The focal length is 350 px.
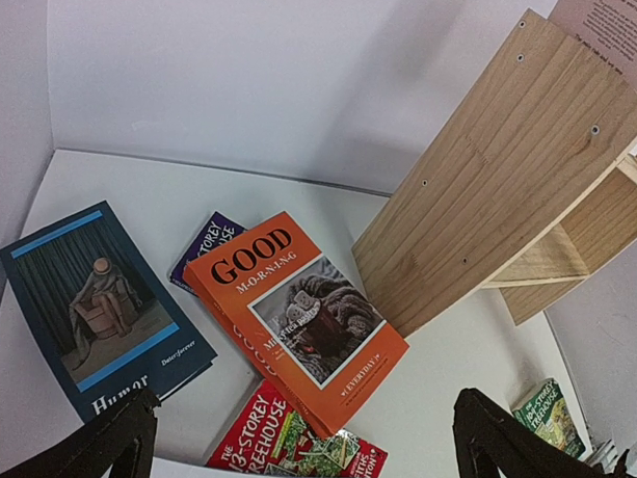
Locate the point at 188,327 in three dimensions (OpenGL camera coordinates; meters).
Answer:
(-0.153, -0.106, -0.390)

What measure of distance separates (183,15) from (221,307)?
0.404 meters

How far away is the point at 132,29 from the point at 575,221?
85.5 cm

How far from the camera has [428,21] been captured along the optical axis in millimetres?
485

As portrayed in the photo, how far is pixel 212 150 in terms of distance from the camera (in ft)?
2.027

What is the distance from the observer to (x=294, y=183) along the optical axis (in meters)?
0.686

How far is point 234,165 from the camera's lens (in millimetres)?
663

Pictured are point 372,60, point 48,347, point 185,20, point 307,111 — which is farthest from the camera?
point 307,111

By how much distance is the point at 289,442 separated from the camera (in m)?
0.376

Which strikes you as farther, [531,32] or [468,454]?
[531,32]

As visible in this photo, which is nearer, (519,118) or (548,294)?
(519,118)

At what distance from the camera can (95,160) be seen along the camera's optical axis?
1.702ft

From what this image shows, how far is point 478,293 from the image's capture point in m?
0.711

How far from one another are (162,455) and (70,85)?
0.549 meters

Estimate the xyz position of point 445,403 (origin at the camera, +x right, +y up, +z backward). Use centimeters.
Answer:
(20.8, -26.9, -51.1)

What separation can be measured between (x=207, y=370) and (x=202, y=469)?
13.7cm

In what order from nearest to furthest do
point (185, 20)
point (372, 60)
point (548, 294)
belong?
point (185, 20), point (372, 60), point (548, 294)

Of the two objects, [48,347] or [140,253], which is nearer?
[48,347]

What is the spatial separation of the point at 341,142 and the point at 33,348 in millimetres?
616

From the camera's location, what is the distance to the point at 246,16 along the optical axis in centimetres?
43.1

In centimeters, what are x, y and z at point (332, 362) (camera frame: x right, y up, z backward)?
(1.7, -15.2, -41.9)

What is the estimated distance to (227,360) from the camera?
1.401 feet

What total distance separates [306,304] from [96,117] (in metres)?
0.465
